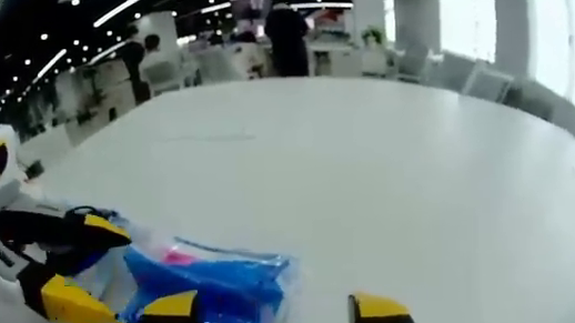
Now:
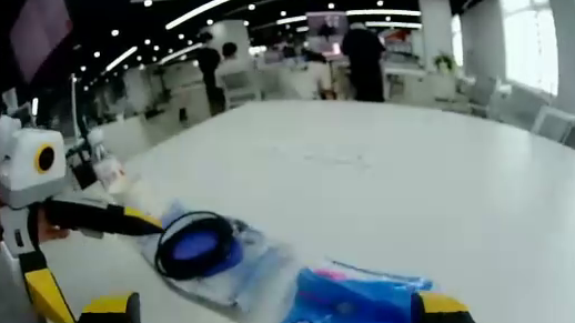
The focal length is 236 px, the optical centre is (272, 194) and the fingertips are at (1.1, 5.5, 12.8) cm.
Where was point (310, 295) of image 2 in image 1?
[147, 281]
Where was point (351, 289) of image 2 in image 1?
[184, 272]
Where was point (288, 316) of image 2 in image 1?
[128, 305]
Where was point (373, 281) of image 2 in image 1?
[221, 261]
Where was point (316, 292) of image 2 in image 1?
[152, 277]
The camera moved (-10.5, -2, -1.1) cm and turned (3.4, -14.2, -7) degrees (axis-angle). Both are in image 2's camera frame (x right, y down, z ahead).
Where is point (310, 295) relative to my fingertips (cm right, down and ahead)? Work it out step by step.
Same point in image 1: (147, 281)
Lens distortion: too large to triangulate
Depth by eye ~ 19.2 cm
Right of the camera ~ 3.3 cm
Down from the camera ~ 8.9 cm
From the fingertips = (right, down, depth) - fingertips = (3.3, 8.9, 19.2) - (1.1, 5.5, 12.8) = (2.2, 3.4, 6.4) cm
If I closed now, would that point be between the fingertips? no
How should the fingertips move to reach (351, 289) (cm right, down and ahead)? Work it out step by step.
Same point in image 1: (184, 272)
Lens distortion: too large to triangulate
Depth by eye ~ 17.5 cm
Right of the camera ~ 6.5 cm
Down from the camera ~ 7.8 cm
From the fingertips = (right, down, depth) - fingertips = (6.5, 7.8, 17.5) - (1.1, 5.5, 12.8) = (5.4, 2.3, 4.7) cm
If I closed now, would that point be between the fingertips? no
